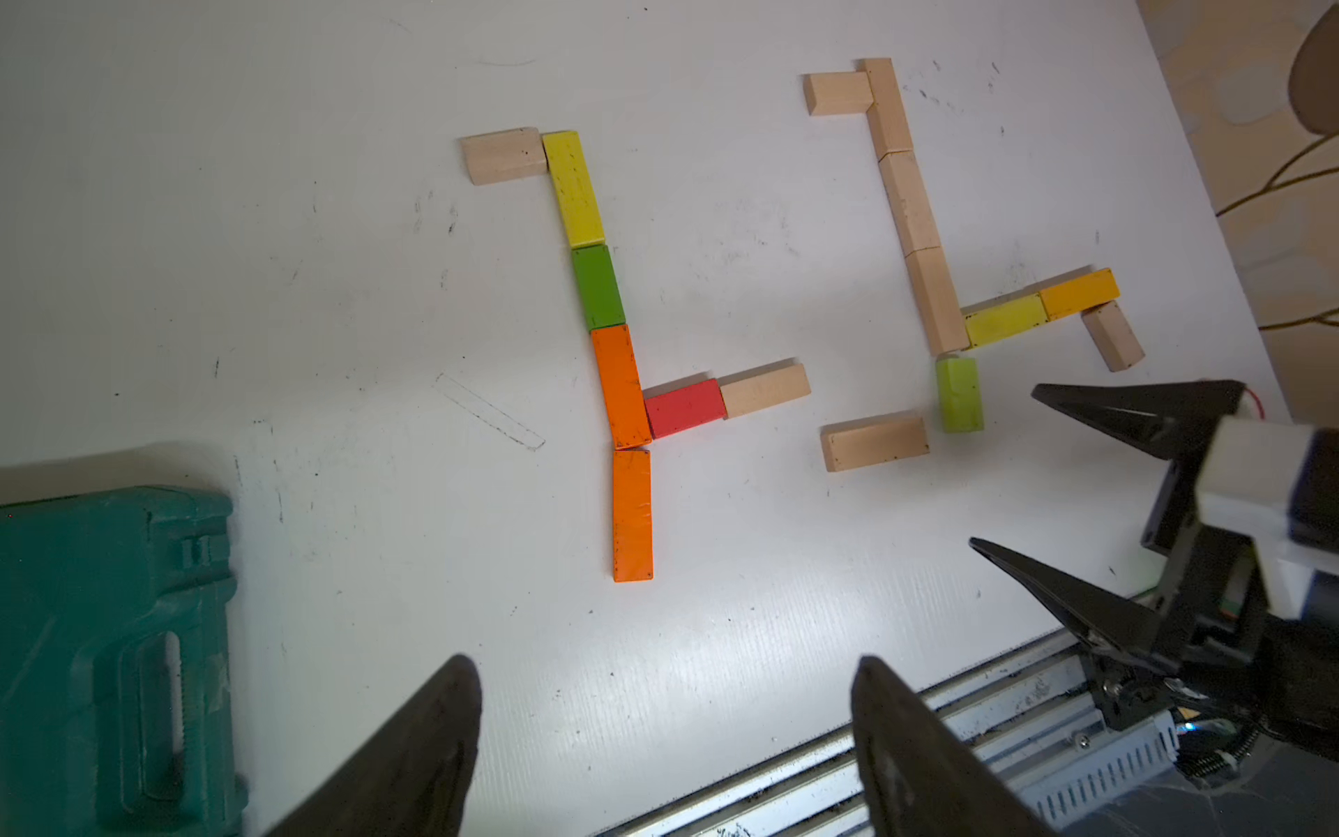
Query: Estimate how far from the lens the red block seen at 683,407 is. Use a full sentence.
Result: The range from the camera to the red block seen at 683,407 is 0.357 metres.
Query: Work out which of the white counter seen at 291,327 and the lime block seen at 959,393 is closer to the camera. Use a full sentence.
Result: Of the white counter seen at 291,327 and the lime block seen at 959,393, the camera is closer to the white counter.
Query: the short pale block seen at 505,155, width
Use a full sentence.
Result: The real-world width of the short pale block seen at 505,155 is close to 0.039 metres.
